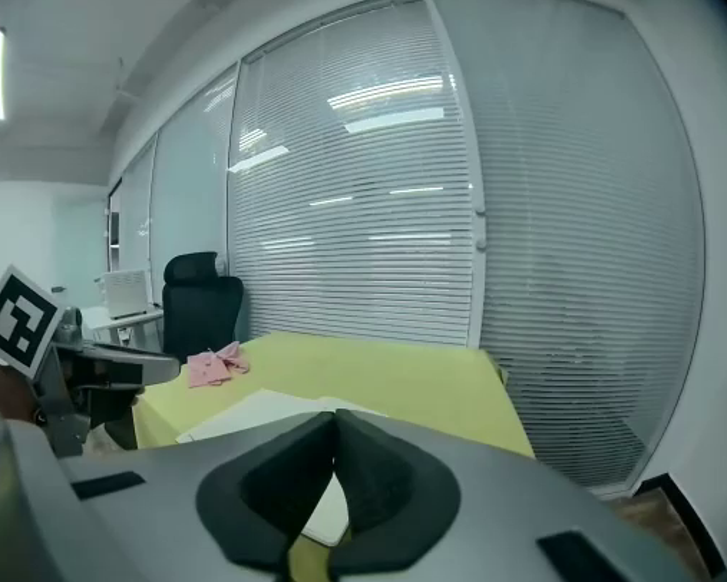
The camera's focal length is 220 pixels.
Q: What is the Euclidean distance between the surface at (207,253) and the surface at (258,328)? I need it in centimeters. A rough figure will do.
A: ~44 centimetres
Q: How long would a straight line from the surface at (280,212) to the surface at (154,288) be? I need it in centimeters. A rough figure will do.
A: ~133 centimetres
Q: Which lies at a shorter distance from the camera: the surface at (297,215) or the surface at (154,288)?
A: the surface at (297,215)
Q: So how far is the surface at (297,215) from the surface at (192,429)? I need it in centimeters. A rough figure will do.
A: ~75 centimetres
Q: Which sits in front relative to the camera, the surface at (280,212) or the surface at (192,429)?
A: the surface at (192,429)
Q: Please tell me the depth of the surface at (189,453) as seen from the camera. I need it in centimeters. A rough figure will do.
A: ~4 centimetres
Q: What's the distance to the surface at (258,328) from the camera position? I need it in centimeters. A rough figure will do.
A: ~91 centimetres
Q: In this picture, how far from the camera is the surface at (207,253)? I need it in centimeters. A rough figure will do.
A: ~86 centimetres
